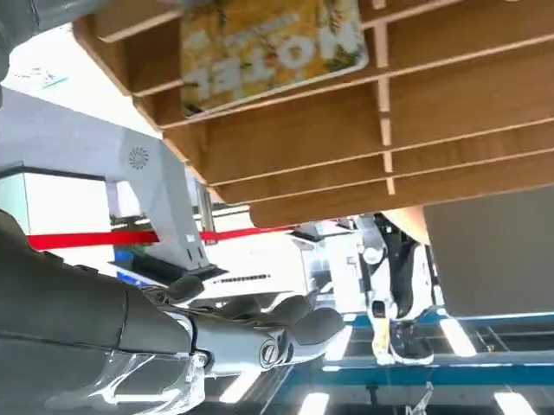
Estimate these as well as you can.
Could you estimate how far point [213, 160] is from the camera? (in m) Estimated at 0.210 m.
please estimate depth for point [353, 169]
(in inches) Depth: 8.4 in.
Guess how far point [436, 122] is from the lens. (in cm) The depth is 18.4 cm.
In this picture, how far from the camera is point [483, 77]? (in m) The camera is 0.182 m from point [483, 77].
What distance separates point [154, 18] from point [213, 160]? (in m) Close to 0.097 m.
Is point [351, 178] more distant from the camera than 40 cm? Nope
